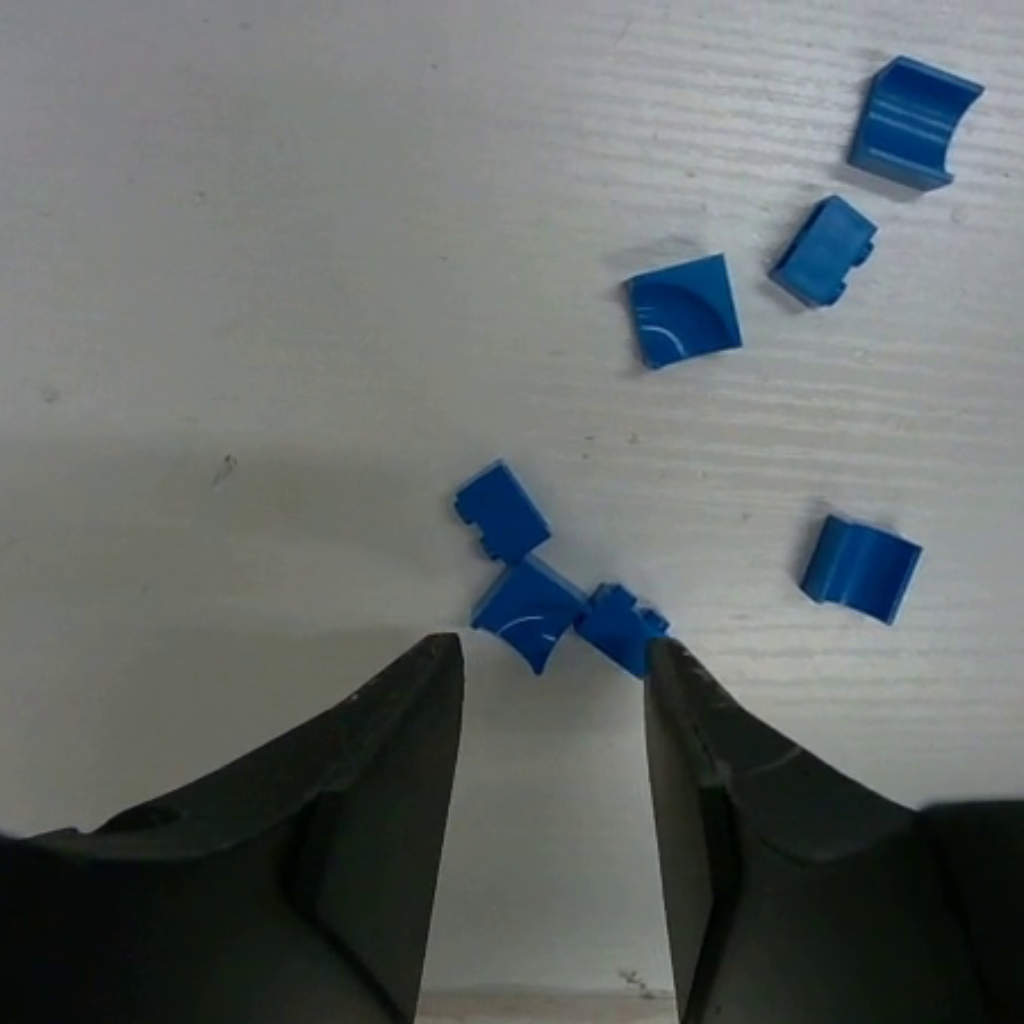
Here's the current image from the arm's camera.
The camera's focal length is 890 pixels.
Question: To drag a selection box from the center of the tiny dark blue lego at (915,108) to the center of the tiny blue brick at (681,306) in top-origin pixel coordinates, would the y displacement be positive or negative?
(a) positive
(b) negative
Answer: (a) positive

Question: Reading the image from its right edge, does the small blue brick at (494,501) come later than the tiny dark blue lego at (915,108)?
(a) yes
(b) no
Answer: (a) yes

Question: As the camera sees it, on which side, left or right, is the small blue brick at (494,501) free to be touched without a sideways swipe also catching the tiny blue brick at (681,306)?
(a) left
(b) right
Answer: (a) left

Question: To slide the tiny dark blue lego at (915,108) toward the tiny blue brick at (681,306), which way do I push it, right or left, from the camera's view?
(a) left
(b) right
Answer: (a) left

Question: Rotate this image 180 degrees: would the tiny blue brick at (681,306) then appear higher than the small blue brick at (494,501)?
(a) yes
(b) no
Answer: (b) no

